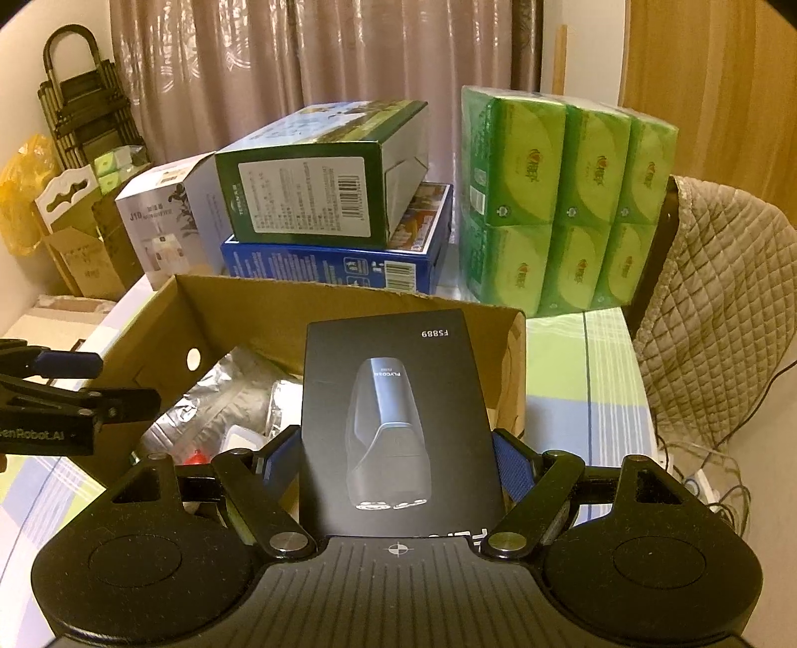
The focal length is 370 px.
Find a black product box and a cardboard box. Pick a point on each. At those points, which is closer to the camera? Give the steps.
Black product box: at (399, 460), depth ≈ 12.4 cm
Cardboard box: at (330, 174), depth ≈ 34.3 cm
Compare the depths: 12.4 < 34.3
Closer: black product box
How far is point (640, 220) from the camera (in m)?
0.36
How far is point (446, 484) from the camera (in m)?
0.12
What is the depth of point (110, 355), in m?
0.26
